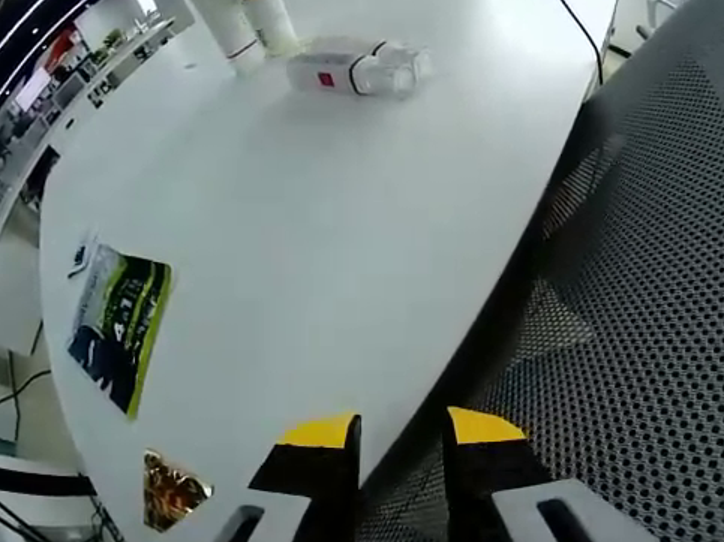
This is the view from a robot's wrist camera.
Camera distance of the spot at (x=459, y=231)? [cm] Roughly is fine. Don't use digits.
sixteen centimetres
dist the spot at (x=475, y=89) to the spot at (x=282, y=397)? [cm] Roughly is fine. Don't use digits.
twenty-five centimetres
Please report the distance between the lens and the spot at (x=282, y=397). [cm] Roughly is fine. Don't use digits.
fifteen centimetres
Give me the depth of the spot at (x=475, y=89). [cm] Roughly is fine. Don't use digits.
twenty-one centimetres
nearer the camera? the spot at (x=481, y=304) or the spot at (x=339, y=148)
the spot at (x=481, y=304)
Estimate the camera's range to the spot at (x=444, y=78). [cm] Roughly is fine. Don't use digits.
twenty-two centimetres
